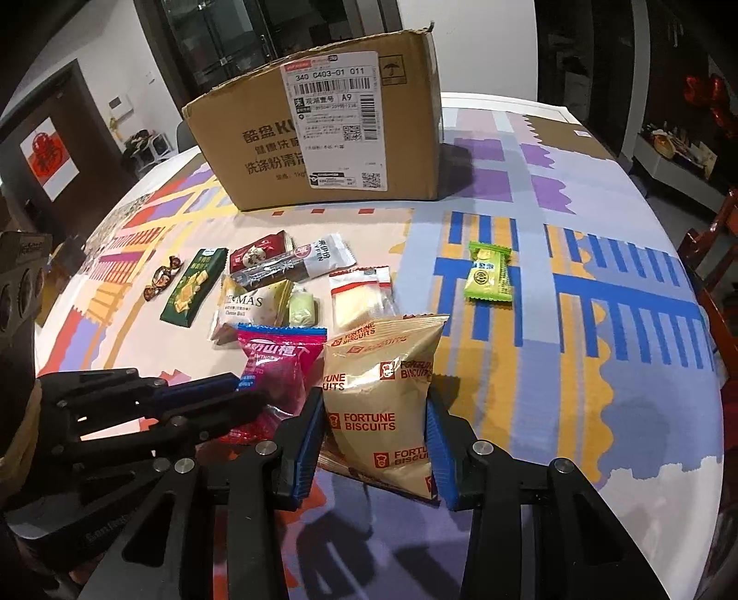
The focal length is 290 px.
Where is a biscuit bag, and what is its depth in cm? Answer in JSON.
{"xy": [377, 369], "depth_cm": 10.3}
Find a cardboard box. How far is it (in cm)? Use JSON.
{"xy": [318, 111], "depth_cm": 17.5}
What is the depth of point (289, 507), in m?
0.06
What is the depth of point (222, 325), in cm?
17.4
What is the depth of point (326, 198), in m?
0.26
